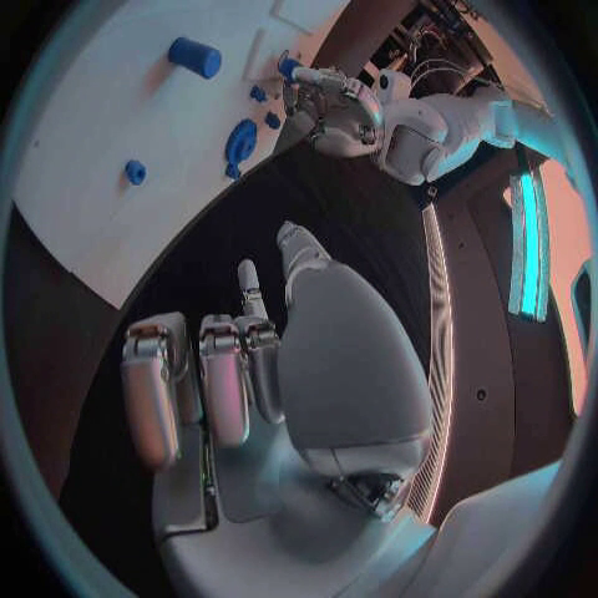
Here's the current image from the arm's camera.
estimated 3D distance, pixel [307, 194] to pixel [374, 180] ... 1.01 m.
camera-to-pixel [364, 186] distance ... 1.28 m.
estimated depth of pixel [177, 185] ... 0.15 m.
pixel [356, 166] distance from lens ... 1.33 m.
pixel [425, 287] vs pixel [390, 277] depth delta ... 0.28 m.
pixel [307, 194] z-depth ... 0.92 m.
pixel [374, 180] camera depth ... 1.43 m.
pixel [177, 185] distance from pixel [364, 186] ... 1.52 m.
